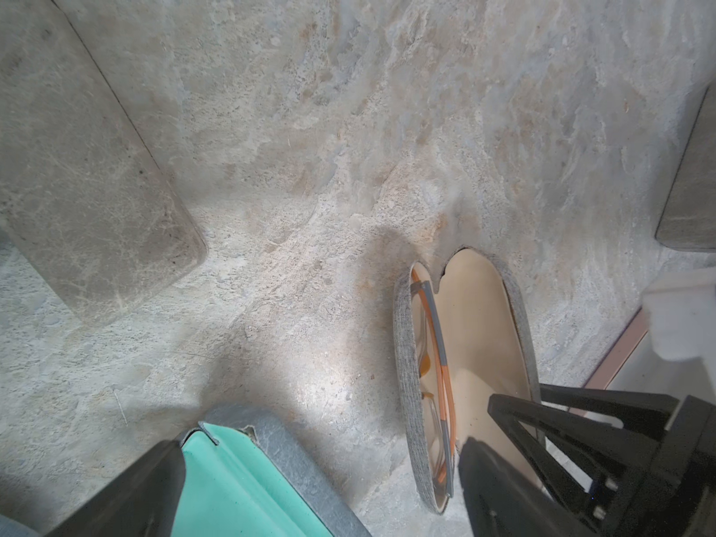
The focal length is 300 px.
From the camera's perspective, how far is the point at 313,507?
0.159m

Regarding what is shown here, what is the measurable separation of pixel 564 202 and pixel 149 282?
32.5cm

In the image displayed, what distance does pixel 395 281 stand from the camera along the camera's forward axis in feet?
0.747

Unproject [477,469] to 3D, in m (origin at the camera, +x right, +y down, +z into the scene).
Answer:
(0.032, 0.052, 0.085)

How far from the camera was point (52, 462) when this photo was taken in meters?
0.150

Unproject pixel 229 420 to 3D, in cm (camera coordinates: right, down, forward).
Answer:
(-7.0, 7.7, 15.2)

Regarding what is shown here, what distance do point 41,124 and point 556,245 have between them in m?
0.358

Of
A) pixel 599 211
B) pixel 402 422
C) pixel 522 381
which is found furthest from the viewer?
pixel 599 211

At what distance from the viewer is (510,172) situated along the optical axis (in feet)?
0.853

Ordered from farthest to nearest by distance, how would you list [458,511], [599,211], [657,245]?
[657,245], [599,211], [458,511]

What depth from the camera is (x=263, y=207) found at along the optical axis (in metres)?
0.185

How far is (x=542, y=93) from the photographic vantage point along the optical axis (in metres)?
0.262

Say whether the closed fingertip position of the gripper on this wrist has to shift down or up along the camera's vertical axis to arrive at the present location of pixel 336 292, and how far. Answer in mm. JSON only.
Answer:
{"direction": "up", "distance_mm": 37}

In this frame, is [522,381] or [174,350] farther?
[522,381]

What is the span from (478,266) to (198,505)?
0.801ft

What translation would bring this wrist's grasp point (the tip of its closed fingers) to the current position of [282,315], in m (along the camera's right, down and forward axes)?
(-0.041, -0.024, 0.104)

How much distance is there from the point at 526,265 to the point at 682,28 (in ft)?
0.833

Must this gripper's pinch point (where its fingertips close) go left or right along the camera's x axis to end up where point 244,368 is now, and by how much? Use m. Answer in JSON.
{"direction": "left", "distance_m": 0.065}

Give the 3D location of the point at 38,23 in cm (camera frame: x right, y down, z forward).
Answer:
(-12.8, -9.3, 11.0)

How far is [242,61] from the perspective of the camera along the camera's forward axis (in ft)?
0.560

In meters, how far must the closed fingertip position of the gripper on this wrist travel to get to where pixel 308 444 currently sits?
0.143

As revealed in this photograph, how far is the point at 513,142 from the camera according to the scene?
257mm

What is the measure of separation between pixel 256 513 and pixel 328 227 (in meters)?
0.193

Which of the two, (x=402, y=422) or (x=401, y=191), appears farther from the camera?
(x=402, y=422)

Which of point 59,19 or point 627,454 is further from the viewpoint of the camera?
point 627,454

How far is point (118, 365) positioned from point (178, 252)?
0.083m

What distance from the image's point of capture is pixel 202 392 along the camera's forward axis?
0.181 m
